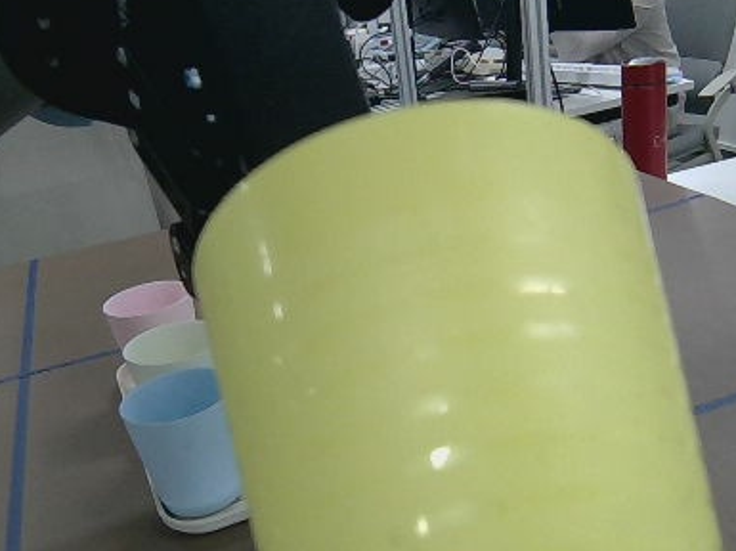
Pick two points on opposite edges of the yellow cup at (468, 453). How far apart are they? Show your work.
Real size: about 6.7 cm
Opposite edges: (251, 504), (688, 403)
Apparent size = sqrt((688 - 251)^2 + (504 - 403)^2) = 449 px
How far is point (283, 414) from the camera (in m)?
0.125
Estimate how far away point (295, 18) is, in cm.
18.5
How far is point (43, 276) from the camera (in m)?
1.128
